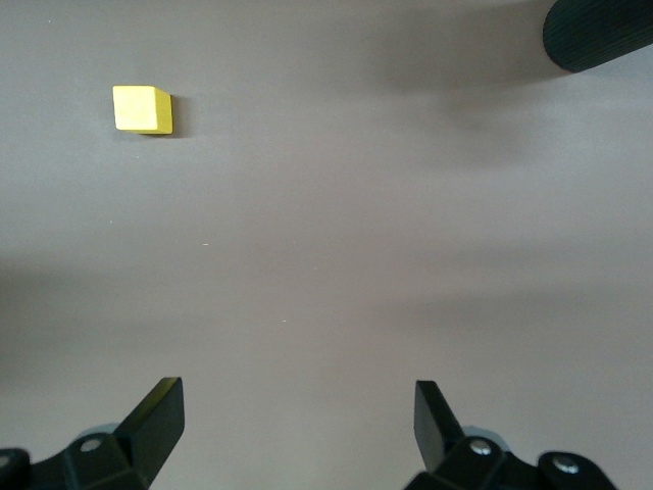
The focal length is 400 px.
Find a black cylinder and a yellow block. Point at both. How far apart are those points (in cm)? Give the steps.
Black cylinder: pixel (602, 31), depth ≈ 39.3 cm
Yellow block: pixel (142, 109), depth ≈ 45.5 cm
Gap in the image plane ≈ 49.5 cm
Depth gap = 45.5 - 39.3 = 6.2 cm
Straight-line distance = √(gap in the image plane² + depth gap²) = √(49.5² + 6.2²) = 49.9 cm
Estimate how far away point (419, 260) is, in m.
0.55
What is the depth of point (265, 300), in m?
0.56
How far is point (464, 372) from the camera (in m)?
0.58
